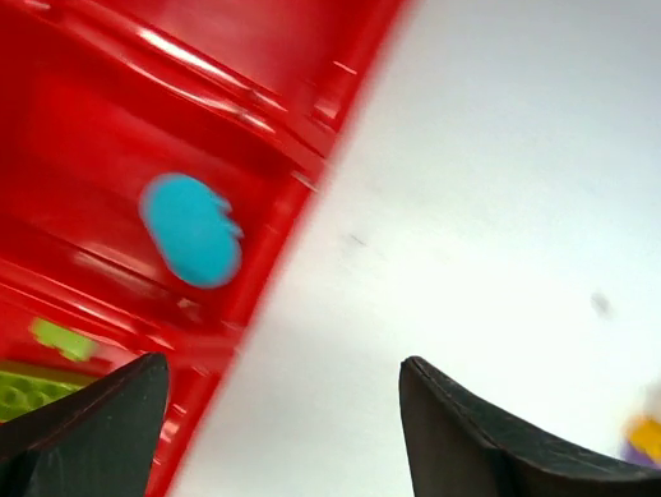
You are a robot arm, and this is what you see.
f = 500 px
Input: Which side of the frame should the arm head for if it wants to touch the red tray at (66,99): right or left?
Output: left
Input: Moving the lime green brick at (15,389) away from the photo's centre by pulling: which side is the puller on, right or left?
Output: left
